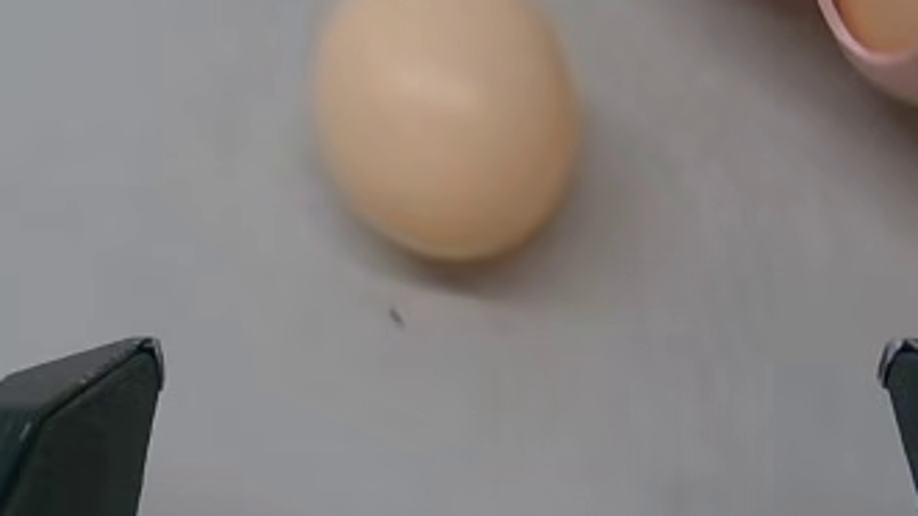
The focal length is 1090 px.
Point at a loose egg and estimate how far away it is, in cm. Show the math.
Location: (447, 109)
Endpoints: (314, 108), (578, 108)
Span in the image = 578 - 314 = 264 px
True span ≈ 3.9 cm
Distance from the camera = focal length · true span / span in the image = 1090 · 3.9 / 264 = 16.1 cm
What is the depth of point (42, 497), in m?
0.073
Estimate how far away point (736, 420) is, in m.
0.154
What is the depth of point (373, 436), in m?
0.156
